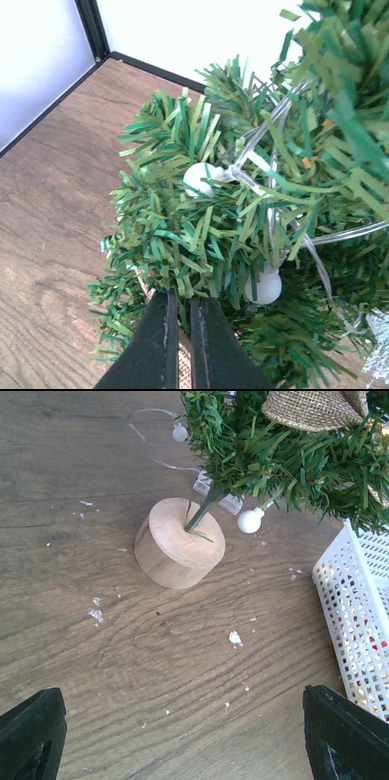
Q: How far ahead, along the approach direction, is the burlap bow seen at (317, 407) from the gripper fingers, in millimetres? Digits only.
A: 123
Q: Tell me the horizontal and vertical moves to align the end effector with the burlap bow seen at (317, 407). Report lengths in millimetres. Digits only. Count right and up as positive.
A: 72, 89
